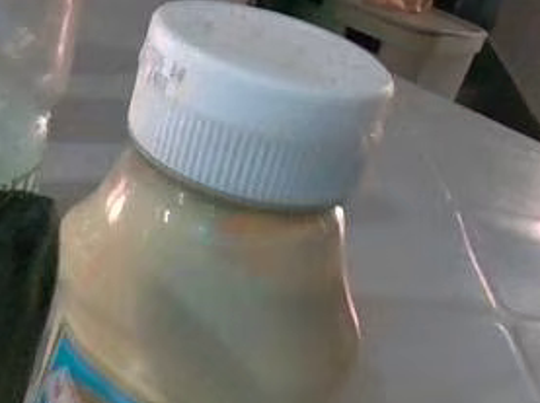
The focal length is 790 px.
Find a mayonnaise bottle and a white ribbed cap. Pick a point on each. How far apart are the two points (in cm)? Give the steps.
Mayonnaise bottle: pixel (203, 328), depth ≈ 12.0 cm
White ribbed cap: pixel (258, 106), depth ≈ 10.9 cm
Difference in the image plane ≈ 3.4 cm
Depth difference = 12.0 - 10.9 = 1.1 cm
Straight-line distance = sqrt(difference in the image plane^2 + depth difference^2) = sqrt(3.4^2 + 1.1^2) = 3.6 cm
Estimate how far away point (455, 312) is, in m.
0.327
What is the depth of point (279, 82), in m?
0.108
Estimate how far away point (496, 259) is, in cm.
38.6
